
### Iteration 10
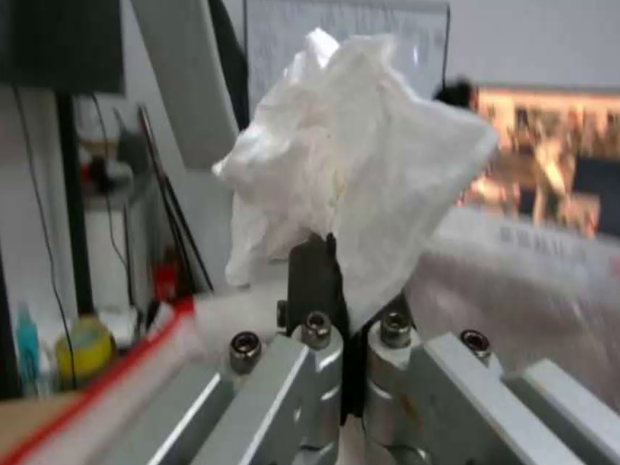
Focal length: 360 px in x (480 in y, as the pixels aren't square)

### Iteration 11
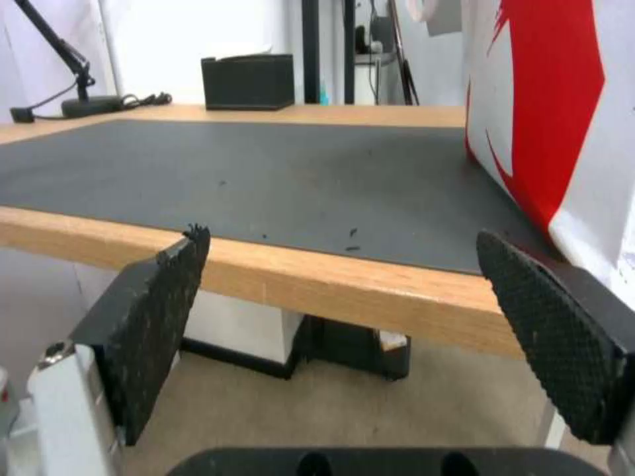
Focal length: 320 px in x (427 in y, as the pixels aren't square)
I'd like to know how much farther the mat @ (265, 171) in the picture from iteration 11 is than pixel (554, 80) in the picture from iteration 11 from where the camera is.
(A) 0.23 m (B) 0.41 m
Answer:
(A) 0.23 m
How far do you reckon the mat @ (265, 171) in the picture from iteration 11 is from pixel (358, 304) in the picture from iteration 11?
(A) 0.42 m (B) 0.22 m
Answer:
(B) 0.22 m
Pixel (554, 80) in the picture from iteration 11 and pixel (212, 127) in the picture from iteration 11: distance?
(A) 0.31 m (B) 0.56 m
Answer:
(B) 0.56 m
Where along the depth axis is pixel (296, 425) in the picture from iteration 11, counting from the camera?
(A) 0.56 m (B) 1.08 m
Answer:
(B) 1.08 m
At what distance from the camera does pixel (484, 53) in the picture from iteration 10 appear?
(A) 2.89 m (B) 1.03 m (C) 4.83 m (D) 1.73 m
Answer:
(A) 2.89 m
